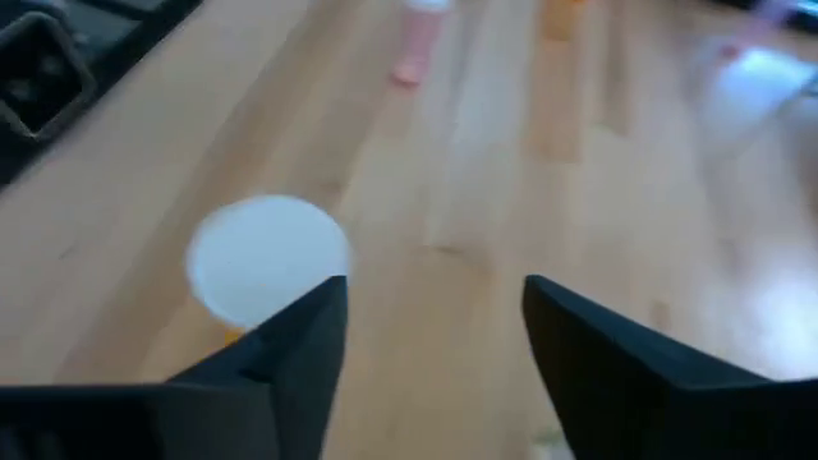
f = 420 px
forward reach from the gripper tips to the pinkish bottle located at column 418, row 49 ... 23 centimeters.
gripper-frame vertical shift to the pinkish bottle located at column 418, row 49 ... 7 centimeters up.
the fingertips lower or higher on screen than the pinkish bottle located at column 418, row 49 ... Lower.
